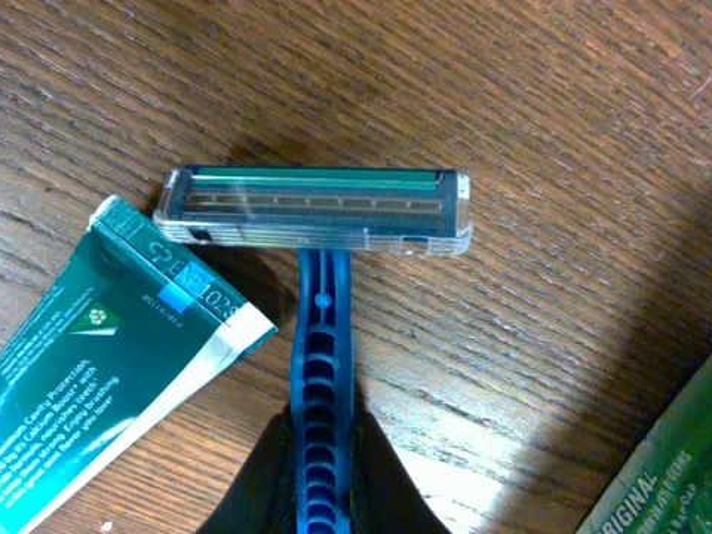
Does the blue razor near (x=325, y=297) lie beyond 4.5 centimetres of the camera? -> yes
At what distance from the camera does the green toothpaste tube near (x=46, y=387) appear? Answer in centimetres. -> about 7.4 centimetres
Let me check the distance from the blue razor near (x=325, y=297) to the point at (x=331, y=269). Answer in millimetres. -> about 5 millimetres
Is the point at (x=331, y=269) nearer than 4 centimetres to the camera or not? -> no
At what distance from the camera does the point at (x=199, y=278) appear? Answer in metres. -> about 0.078 metres
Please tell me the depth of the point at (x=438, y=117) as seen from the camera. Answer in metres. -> about 0.081 metres
